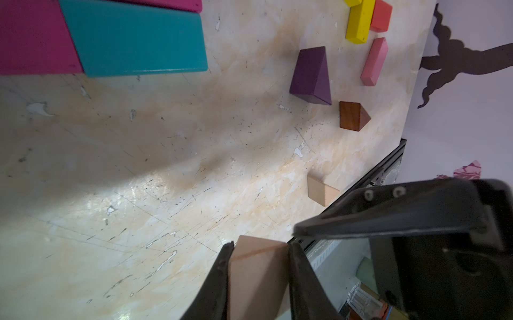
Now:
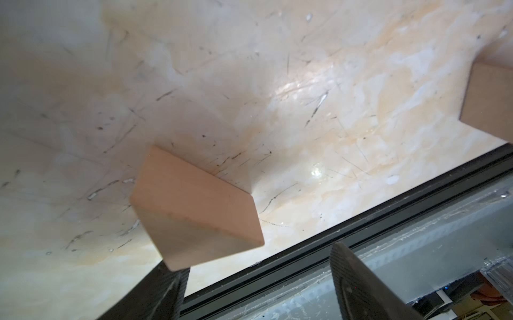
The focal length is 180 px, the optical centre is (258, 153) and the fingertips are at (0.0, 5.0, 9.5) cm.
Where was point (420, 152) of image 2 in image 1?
[297, 212]
